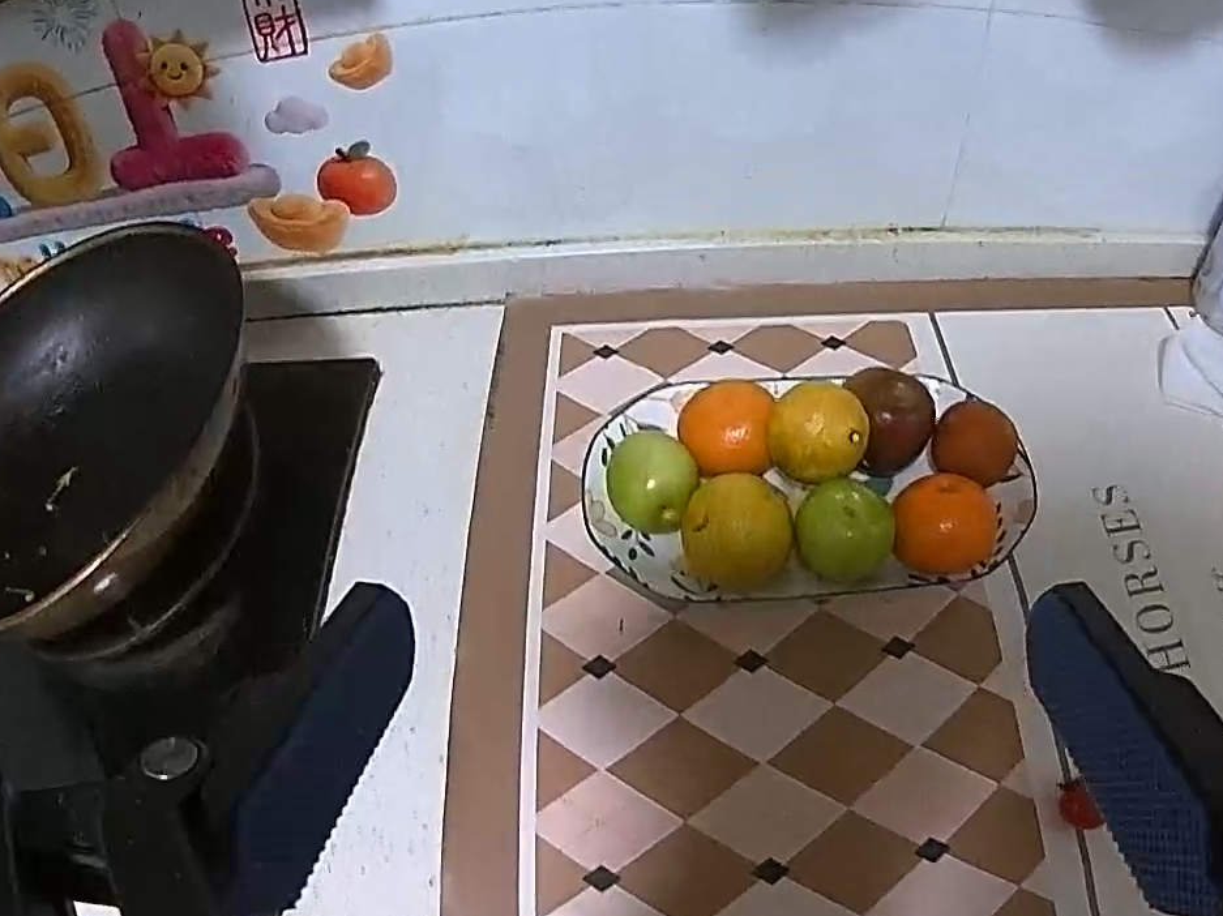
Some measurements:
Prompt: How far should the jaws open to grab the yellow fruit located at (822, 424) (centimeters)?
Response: Approx. 5.5 centimetres.

